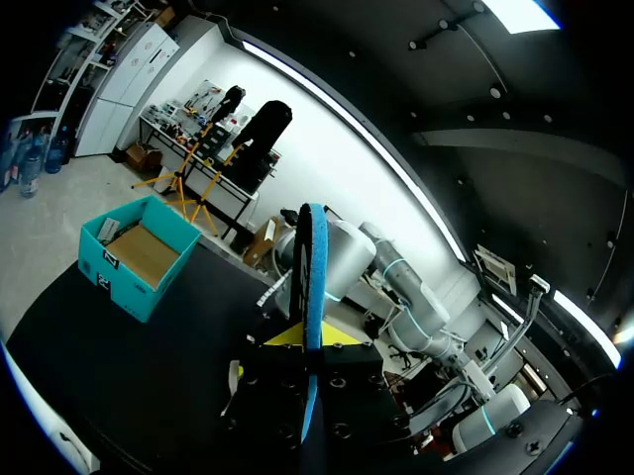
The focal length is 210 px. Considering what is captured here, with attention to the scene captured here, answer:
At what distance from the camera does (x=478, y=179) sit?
2.487 m

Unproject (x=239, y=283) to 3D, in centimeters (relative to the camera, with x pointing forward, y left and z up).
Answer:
(94.0, 36.2, -19.6)

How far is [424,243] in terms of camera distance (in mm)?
3826

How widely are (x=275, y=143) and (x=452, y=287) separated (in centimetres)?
478.6

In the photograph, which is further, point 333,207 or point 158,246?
point 333,207

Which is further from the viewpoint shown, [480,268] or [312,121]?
[480,268]

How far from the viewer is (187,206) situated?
2695 millimetres

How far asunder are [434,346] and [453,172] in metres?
3.520

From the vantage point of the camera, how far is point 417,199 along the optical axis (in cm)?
348.4

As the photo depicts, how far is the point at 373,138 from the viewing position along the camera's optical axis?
263.4 cm

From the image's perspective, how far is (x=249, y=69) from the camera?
91.22 inches

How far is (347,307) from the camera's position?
3957 mm

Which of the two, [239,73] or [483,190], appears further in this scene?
[483,190]

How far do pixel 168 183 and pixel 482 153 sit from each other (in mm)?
4423

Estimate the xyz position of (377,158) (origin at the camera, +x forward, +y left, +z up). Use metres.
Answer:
(3.141, -1.029, 1.377)

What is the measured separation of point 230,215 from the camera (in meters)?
3.196

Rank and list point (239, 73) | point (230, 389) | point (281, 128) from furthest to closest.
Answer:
point (239, 73)
point (281, 128)
point (230, 389)

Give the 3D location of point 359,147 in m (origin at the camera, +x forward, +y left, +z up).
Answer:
(3.037, -0.695, 1.503)

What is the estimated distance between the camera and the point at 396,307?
360.6cm

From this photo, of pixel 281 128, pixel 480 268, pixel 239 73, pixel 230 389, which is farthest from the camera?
pixel 480 268

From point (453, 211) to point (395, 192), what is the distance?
47.76 inches

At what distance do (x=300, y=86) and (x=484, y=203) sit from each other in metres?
3.680

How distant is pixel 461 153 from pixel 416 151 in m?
0.744
